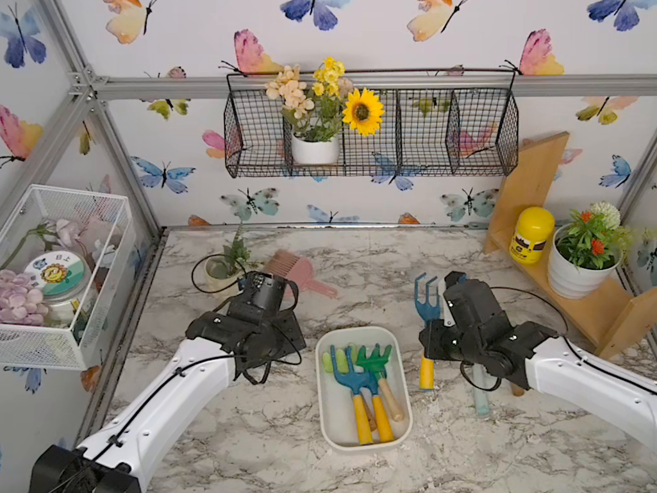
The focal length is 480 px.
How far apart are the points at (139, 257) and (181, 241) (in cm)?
11.5
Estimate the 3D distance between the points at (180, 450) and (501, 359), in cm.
60.8
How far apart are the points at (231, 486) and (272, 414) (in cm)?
14.4
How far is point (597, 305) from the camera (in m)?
1.01
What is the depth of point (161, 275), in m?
1.15
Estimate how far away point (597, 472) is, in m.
0.86
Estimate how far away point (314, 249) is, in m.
1.19
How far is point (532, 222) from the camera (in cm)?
100.1
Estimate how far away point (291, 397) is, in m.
0.95
